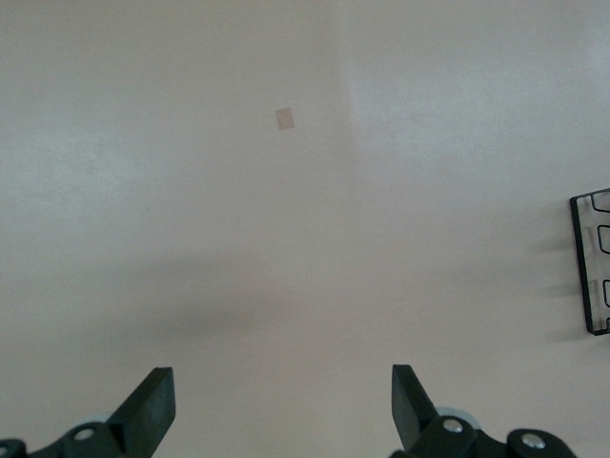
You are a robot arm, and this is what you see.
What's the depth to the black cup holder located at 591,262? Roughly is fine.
About 57cm
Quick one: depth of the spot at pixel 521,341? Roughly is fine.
About 59cm
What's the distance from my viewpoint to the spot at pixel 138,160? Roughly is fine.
About 56cm
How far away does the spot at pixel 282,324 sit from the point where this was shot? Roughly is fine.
About 59cm
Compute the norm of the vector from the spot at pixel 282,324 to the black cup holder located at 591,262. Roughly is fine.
About 50cm
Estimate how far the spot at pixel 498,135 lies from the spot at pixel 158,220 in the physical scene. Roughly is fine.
About 53cm
